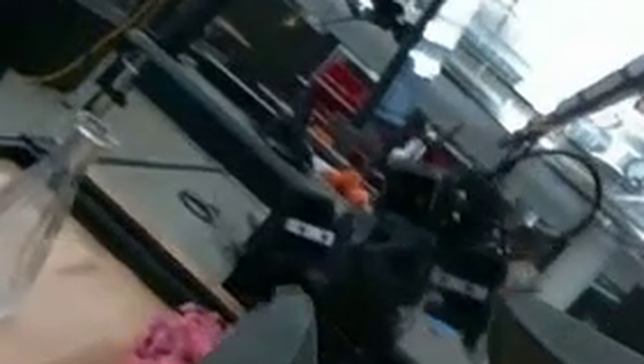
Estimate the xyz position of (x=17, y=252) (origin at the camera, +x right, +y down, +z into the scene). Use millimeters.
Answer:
(-200, 46, 492)

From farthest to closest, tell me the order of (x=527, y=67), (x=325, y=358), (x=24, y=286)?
(x=527, y=67), (x=325, y=358), (x=24, y=286)

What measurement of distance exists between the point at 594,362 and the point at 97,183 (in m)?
0.819

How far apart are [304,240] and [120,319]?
0.176 meters

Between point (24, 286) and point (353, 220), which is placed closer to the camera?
point (24, 286)

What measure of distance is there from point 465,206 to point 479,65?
12.964 ft

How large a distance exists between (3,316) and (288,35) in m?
5.483

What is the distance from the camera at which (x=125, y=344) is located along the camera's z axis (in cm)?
60.6

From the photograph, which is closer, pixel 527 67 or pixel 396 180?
pixel 396 180

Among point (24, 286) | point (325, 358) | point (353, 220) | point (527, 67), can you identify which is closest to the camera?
point (24, 286)

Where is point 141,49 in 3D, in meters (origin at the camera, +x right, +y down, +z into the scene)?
(-0.269, -0.197, 1.119)

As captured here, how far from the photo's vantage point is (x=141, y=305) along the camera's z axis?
69.5cm

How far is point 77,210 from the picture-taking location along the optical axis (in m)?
0.759

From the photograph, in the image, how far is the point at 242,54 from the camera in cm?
590.4

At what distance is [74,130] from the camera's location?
1.602 feet

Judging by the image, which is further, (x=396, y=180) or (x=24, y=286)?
(x=396, y=180)

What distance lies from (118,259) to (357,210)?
0.282 meters

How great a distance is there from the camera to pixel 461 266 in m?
0.573

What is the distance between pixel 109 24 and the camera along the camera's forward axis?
383.7 centimetres

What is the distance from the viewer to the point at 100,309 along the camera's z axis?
2.053 feet

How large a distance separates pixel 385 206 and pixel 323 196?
5.1 cm

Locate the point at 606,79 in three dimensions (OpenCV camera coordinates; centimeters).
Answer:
(166.0, -59.9, 432.0)

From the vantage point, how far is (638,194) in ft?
14.671
